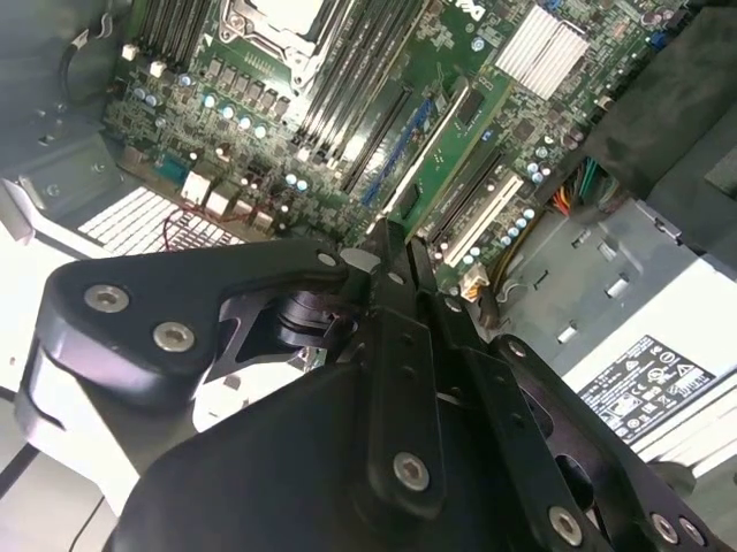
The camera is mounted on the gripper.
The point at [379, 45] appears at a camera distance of 30.3 cm.
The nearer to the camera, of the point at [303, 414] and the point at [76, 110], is the point at [303, 414].
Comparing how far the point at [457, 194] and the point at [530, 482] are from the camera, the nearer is the point at [530, 482].
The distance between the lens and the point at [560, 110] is 31.5 cm.
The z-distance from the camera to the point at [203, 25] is 30.8 cm.
